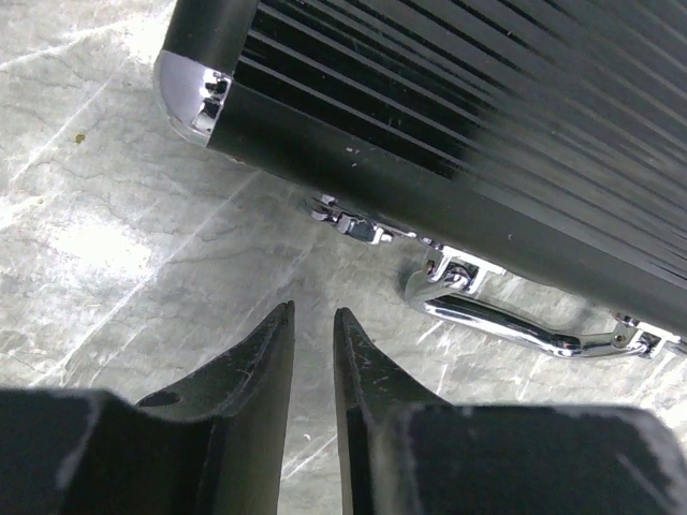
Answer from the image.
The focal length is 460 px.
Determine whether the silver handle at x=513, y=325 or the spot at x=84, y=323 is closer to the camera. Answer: The spot at x=84, y=323.
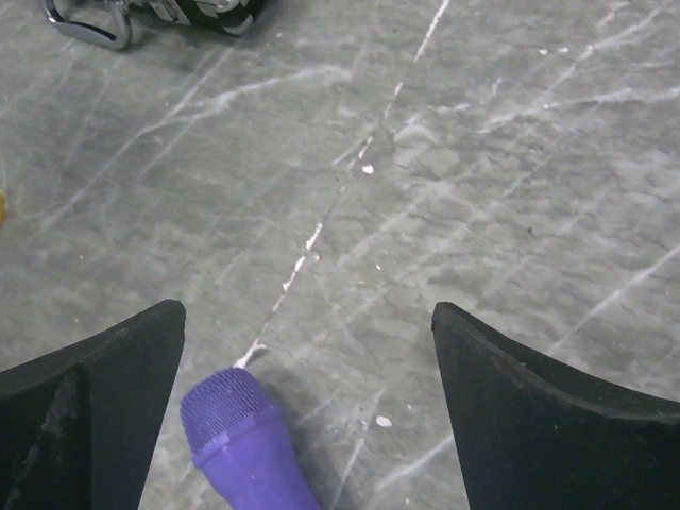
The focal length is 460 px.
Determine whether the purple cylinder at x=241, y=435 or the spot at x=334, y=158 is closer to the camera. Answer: The purple cylinder at x=241, y=435.
